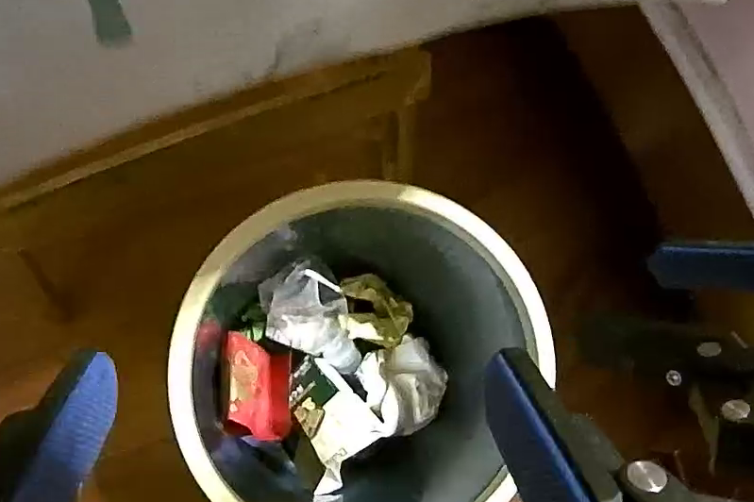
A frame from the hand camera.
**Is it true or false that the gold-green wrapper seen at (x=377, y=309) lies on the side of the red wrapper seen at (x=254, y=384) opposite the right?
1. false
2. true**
1

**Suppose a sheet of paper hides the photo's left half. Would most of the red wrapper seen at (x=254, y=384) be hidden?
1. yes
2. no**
1

